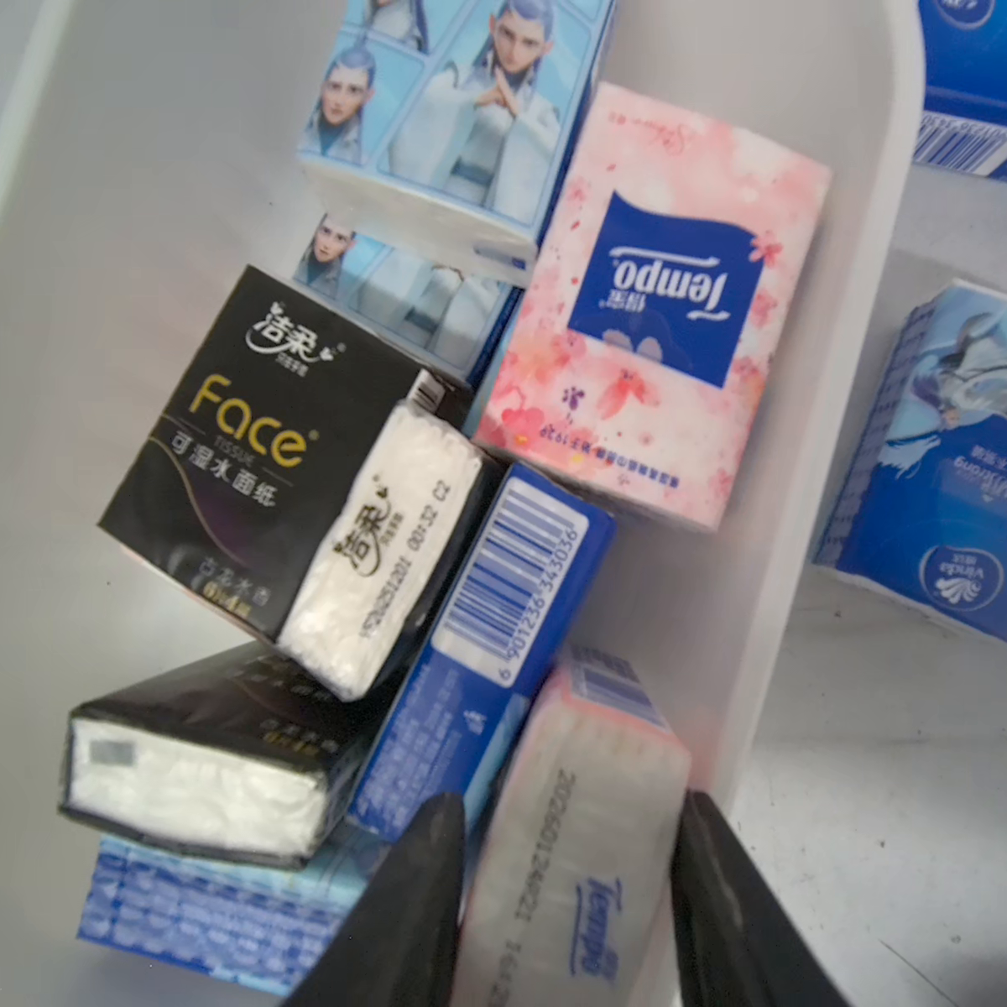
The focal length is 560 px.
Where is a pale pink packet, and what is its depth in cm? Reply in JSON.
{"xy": [629, 386], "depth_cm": 11.2}
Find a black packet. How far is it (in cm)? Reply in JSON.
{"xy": [244, 704], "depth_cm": 11.4}
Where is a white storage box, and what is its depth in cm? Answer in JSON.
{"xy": [143, 186], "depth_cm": 13.0}
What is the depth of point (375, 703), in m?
0.120
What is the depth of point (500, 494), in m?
0.112
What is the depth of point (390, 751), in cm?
10.9
